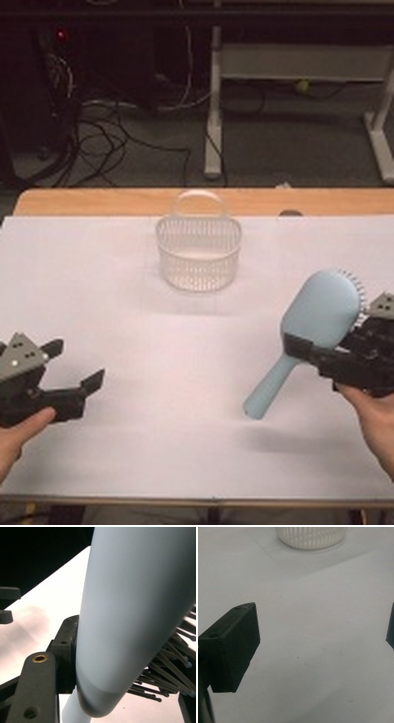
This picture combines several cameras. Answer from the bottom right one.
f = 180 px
What is the direct line distance between the spot at pixel [285, 691] and the spot at pixel [392, 550]? I need it in cm.

29.4

Say the depth of the spot at pixel [290, 639]. I need it in cm.

19.0

Depth estimate for the spot at pixel [315, 649], please. I need it in cm.

18.1

the camera and the basket located at [312, 537] more than 21 cm apart? Return a boolean.

true

Compute the depth of the spot at pixel [257, 700] in camera coordinates. I need it in cm.

15.5

Judging from the image, how far is the spot at pixel [257, 700] from the basket located at [312, 537]? I need it in cm.

23.8

So how far away from us is the spot at pixel [285, 691] in this picture? I need it in cm.

15.8

